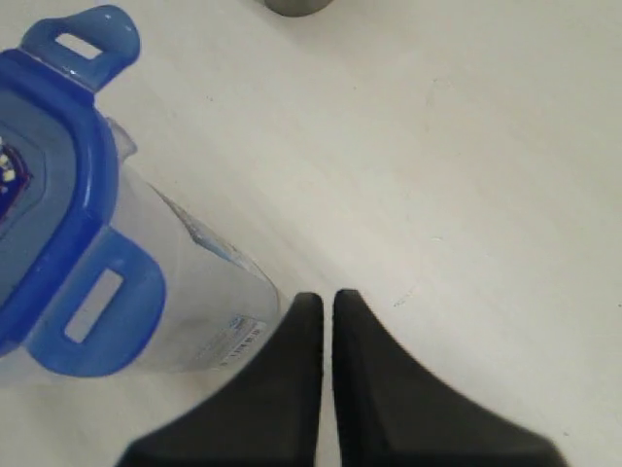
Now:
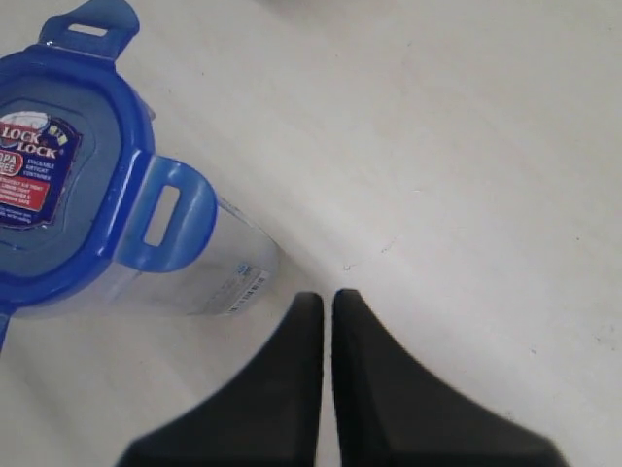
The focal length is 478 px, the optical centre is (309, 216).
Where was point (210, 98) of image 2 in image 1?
[216, 125]
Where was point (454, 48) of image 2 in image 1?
[483, 84]
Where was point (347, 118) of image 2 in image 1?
[363, 153]
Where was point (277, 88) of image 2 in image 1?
[289, 117]
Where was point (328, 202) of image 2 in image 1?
[337, 245]
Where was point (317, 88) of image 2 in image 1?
[331, 119]
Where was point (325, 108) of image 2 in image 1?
[339, 141]
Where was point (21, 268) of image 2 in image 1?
out of view
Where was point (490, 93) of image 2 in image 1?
[522, 135]
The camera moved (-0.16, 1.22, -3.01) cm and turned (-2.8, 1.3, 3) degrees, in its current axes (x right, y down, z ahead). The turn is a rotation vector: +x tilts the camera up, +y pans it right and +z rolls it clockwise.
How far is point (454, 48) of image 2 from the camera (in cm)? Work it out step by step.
Match in image 1: (483, 84)
Lens distortion: small
Corrected for the turn = (483, 84) rotated by (2.8, -1.3, -3) degrees = (466, 51)
Disparity in x = 466 - 454 = 12 px
Pixels from centre = 466 - 309 = 157 px
Depth = (focal length * move right - pixels from centre * move ahead) / disparity = (478 * (-0.16) - 157 * (-3.01)) / 12 = (-76.48 - (-472.57)) / 12 = 396.09 / 12 = 33.0 cm
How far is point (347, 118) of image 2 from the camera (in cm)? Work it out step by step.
Match in image 1: (363, 153)
Lens distortion: small
Corrected for the turn = (363, 153) rotated by (2.8, -1.3, -3) degrees = (348, 127)
Disparity in y = 127 - 118 = 9 px, too small to triangulate
Depth ≈ 33.3 cm
